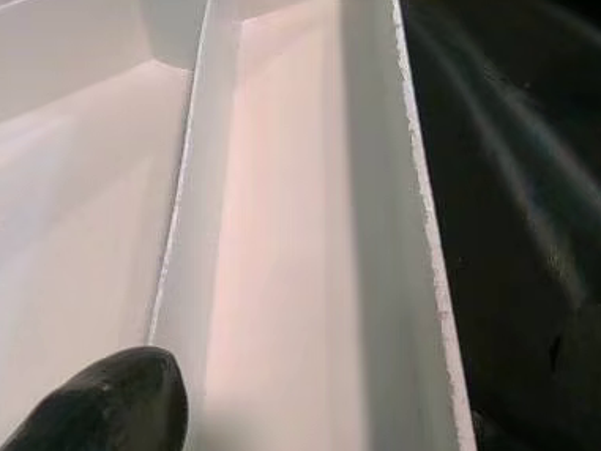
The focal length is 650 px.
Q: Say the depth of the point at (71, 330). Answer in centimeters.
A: 18.2 centimeters
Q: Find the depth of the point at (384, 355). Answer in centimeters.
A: 15.2 centimeters
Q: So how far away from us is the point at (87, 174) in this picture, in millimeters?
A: 236 millimeters
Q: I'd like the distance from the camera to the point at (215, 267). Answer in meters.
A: 0.182 meters
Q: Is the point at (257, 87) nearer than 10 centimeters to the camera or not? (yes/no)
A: no
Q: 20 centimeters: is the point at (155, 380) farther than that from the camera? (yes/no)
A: no
